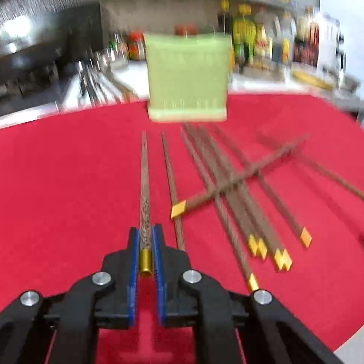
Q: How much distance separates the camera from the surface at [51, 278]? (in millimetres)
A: Around 157 millimetres
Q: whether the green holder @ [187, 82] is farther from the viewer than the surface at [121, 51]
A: No
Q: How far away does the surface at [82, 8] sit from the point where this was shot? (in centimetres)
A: Around 56.6 centimetres
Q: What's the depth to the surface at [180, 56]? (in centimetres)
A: Around 31.0 centimetres
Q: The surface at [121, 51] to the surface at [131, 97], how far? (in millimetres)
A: Around 351 millimetres
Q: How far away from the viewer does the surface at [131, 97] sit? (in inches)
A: Around 17.6 inches
